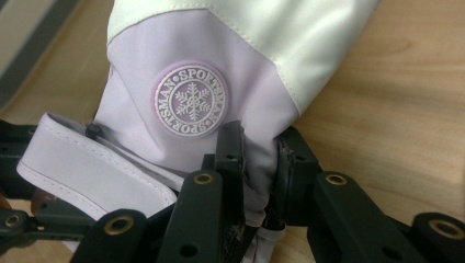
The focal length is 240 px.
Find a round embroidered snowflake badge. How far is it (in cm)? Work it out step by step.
Pixel: (189, 98)
Edges: (189, 61), (189, 137)
Size in the image = 137 - 61 = 76 px
Real size ≈ 2.8 cm
Distance = focal length · real size / size in the image = 240 · 2.8 / 76 = 8.8 cm
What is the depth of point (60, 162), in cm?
9.1
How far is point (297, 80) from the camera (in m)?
0.08
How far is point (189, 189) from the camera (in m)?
0.07
